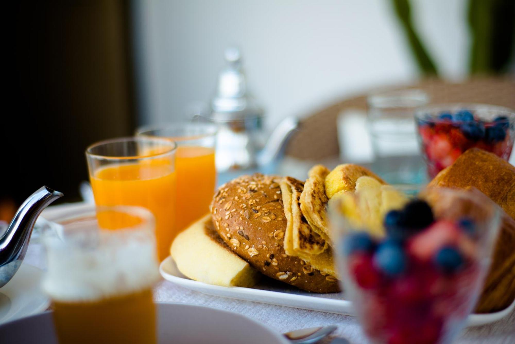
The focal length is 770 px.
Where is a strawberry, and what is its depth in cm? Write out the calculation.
Pixel: (433, 239)
Endpoints: (410, 253), (455, 226)
Size in the image = √((455 − 410)² + (253 − 226)²) = 52 px
Actual size ≈ 2.7 cm
Depth = focal length × actual size ÷ size in the image = 770 × 2.7 ÷ 52 = 40.0 cm
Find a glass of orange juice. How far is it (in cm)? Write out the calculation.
Pixel: (136, 181)
Endpoints: (106, 140), (174, 234)
Size in the image = √((174 − 106)² + (234 − 140)²) = 116 px
Actual size ≈ 9.0 cm
Depth = focal length × actual size ÷ size in the image = 770 × 9.0 ÷ 116 = 59.7 cm
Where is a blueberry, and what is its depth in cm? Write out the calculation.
Pixel: (390, 258)
Endpoints: (381, 243), (399, 274)
Size in the image = √((399 − 381)² + (274 − 243)²) = 36 px
Actual size ≈ 1.8 cm
Depth = focal length × actual size ÷ size in the image = 770 × 1.8 ÷ 36 = 38.5 cm
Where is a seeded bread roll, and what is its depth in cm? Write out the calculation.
Pixel: (262, 231)
Endpoints: (224, 185), (315, 292)
Size in the image = √((315 − 224)² + (292 − 185)²) = 140 px
Actual size ≈ 9.8 cm
Depth = focal length × actual size ÷ size in the image = 770 × 9.8 ÷ 140 = 53.9 cm
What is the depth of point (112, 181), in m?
0.587
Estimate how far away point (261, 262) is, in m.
0.526
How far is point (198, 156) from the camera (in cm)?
65.8
